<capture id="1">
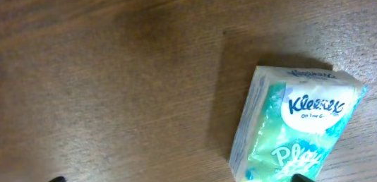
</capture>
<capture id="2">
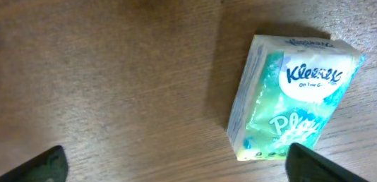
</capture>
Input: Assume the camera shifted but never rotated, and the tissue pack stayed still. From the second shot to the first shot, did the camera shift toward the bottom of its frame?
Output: No.
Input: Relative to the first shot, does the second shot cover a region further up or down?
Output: Down.
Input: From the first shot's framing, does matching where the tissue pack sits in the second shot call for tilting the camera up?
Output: No.
